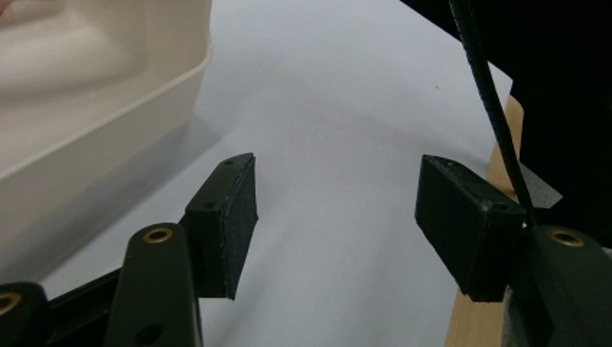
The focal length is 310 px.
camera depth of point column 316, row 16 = 32.7 cm
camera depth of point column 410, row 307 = 18.8 cm
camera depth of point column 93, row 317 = 6.0 cm
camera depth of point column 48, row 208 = 13.8 cm
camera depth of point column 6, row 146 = 15.3 cm
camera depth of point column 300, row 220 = 19.2 cm
